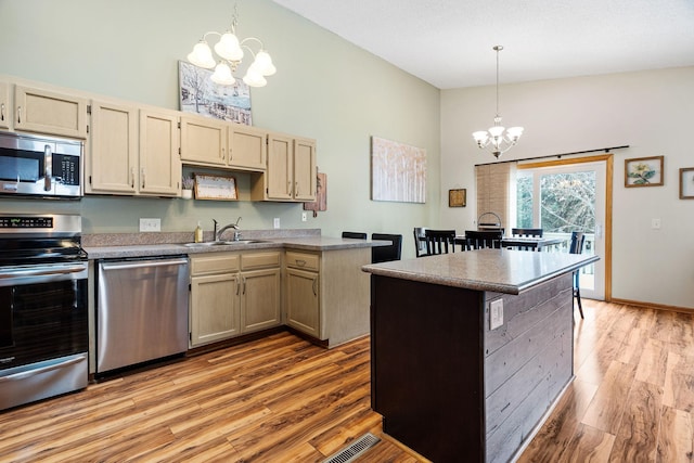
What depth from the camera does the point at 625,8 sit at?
10.9 ft

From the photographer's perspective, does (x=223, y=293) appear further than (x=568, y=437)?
Yes

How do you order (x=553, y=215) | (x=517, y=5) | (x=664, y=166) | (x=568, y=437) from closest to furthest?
(x=568, y=437)
(x=517, y=5)
(x=664, y=166)
(x=553, y=215)

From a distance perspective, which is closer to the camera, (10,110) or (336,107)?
(10,110)

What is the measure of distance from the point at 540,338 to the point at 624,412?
0.75 metres

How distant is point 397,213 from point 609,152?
2.97 metres

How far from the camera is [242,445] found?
5.69ft

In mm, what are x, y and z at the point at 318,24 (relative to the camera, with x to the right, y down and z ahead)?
(-352, -2534, 4266)

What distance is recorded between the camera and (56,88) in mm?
2521

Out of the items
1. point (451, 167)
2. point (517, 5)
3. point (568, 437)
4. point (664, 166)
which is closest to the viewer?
point (568, 437)

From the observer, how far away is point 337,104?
457 cm

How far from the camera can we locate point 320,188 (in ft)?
14.3

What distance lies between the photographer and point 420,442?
164 centimetres

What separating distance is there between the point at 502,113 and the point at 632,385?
441cm

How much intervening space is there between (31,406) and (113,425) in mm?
654

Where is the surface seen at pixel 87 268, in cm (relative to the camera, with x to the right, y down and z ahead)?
(-171, 24, 229)

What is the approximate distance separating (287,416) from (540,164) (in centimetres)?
508

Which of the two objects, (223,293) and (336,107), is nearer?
(223,293)

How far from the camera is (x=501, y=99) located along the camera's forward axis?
5.60m

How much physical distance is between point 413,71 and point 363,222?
8.53 feet

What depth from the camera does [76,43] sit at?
270 cm

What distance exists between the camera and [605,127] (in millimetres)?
4738

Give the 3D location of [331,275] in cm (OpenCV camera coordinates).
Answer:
(-14, 39, 303)
